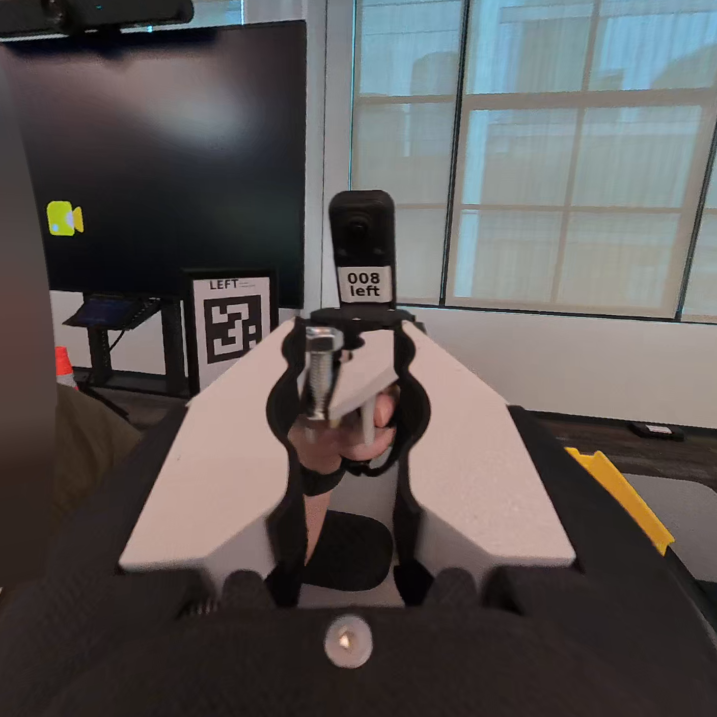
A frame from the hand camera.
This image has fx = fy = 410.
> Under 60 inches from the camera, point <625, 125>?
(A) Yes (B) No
B
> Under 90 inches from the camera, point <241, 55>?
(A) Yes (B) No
A
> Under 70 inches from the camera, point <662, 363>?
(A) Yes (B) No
B
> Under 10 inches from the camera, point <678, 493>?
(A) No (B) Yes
A
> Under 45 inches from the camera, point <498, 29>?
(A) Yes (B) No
B
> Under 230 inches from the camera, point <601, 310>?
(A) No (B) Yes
B
